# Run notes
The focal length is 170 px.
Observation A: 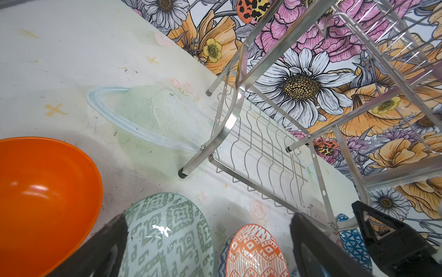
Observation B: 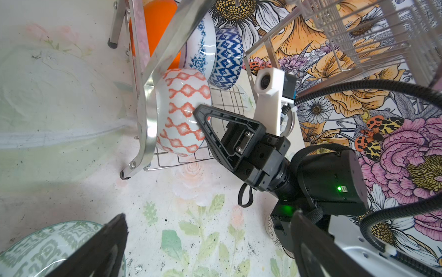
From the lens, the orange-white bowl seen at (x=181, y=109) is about eighteen centimetres away.
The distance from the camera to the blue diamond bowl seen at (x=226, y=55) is twenty-nine centimetres.
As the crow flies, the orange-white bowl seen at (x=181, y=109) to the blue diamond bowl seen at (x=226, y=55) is seventeen centimetres.
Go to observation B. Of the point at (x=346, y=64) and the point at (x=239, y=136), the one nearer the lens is the point at (x=239, y=136).
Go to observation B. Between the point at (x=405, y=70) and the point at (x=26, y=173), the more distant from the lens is the point at (x=405, y=70).
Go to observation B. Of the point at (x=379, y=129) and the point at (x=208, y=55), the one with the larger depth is the point at (x=379, y=129).
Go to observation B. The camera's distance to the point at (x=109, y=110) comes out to twenty-seven centimetres.
